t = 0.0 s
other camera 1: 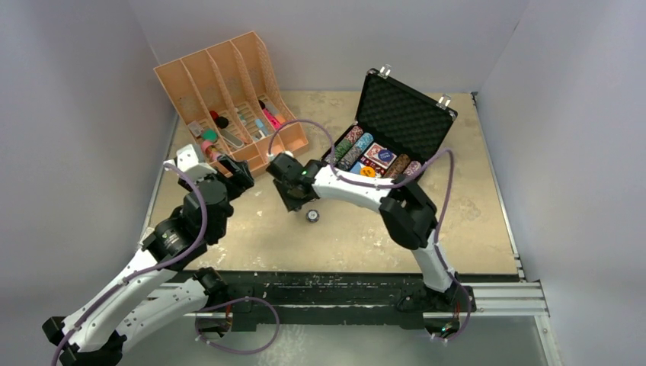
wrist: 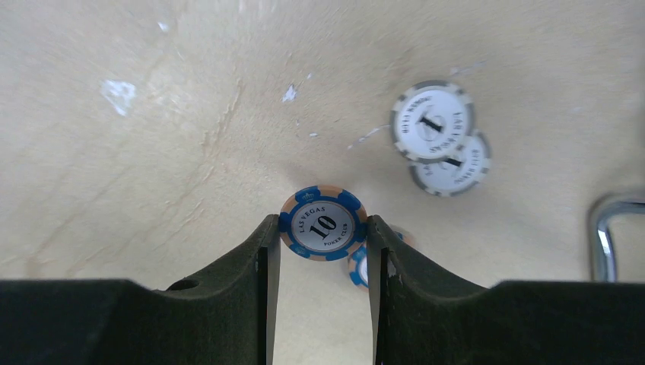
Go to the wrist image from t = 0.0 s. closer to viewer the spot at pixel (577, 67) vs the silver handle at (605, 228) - The spot at pixel (577, 67).
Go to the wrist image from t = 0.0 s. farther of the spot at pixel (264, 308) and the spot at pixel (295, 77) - The spot at pixel (295, 77).
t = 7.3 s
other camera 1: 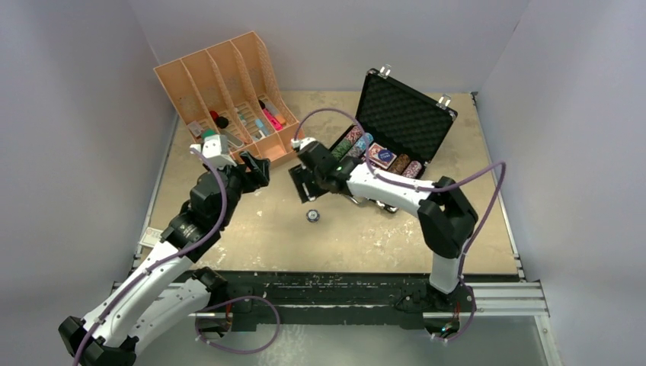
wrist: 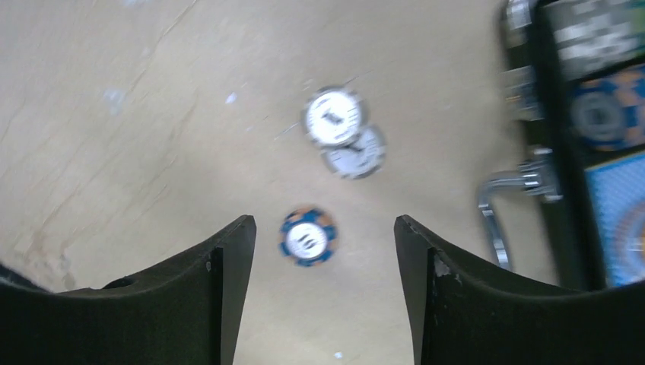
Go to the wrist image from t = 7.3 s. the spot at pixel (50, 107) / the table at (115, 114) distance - 5 cm.
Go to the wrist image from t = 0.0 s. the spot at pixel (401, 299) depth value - 7 cm.
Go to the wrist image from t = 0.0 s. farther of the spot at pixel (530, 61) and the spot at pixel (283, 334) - The spot at pixel (283, 334).
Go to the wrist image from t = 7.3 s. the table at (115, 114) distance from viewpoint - 23 cm.
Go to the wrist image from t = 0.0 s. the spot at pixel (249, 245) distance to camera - 10 cm.
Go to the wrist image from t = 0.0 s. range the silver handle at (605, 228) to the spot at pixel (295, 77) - 18 cm.
